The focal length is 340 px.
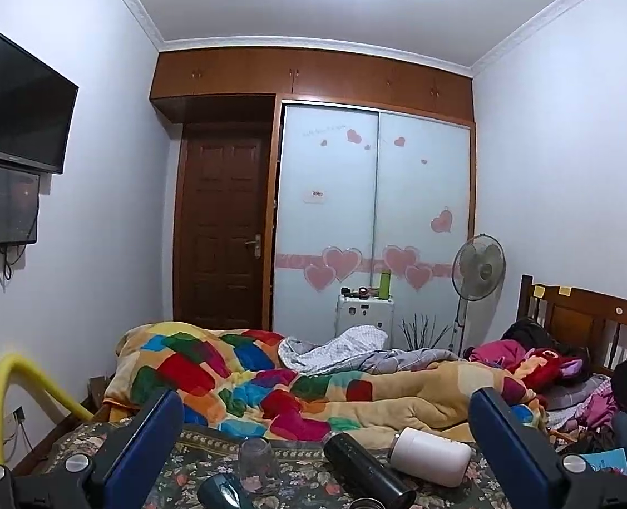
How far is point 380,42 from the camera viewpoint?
2232mm

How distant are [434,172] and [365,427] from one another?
208.2cm

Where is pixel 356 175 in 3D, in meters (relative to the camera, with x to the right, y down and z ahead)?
(0.307, -0.572, 2.411)

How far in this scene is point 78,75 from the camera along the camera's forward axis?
125.9cm

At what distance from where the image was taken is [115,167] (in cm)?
189.7

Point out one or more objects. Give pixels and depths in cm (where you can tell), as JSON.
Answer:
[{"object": "white cup", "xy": [432, 456], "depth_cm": 46.6}, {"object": "clear glass", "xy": [256, 458]}, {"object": "colourful quilt", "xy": [270, 380], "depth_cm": 105.2}, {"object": "yellow tube", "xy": [0, 403]}, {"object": "black flask", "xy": [369, 475], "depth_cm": 44.1}, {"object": "teal cup", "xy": [228, 504], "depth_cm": 36.6}]

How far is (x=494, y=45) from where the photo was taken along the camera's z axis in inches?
75.04

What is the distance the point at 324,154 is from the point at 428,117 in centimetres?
86.2

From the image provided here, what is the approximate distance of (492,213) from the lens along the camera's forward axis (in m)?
2.192

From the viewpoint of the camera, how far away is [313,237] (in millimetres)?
2415

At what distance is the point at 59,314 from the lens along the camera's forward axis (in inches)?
52.38

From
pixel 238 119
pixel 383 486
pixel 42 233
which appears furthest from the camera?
pixel 238 119

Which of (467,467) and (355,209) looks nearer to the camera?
(467,467)

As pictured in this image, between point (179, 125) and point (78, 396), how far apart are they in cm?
244.5

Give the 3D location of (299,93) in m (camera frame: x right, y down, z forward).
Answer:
(-0.109, -1.191, 2.323)

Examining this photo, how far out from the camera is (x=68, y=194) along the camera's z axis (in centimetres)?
138.8

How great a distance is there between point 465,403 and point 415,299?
5.408 ft

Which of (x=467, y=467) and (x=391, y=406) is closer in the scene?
(x=467, y=467)
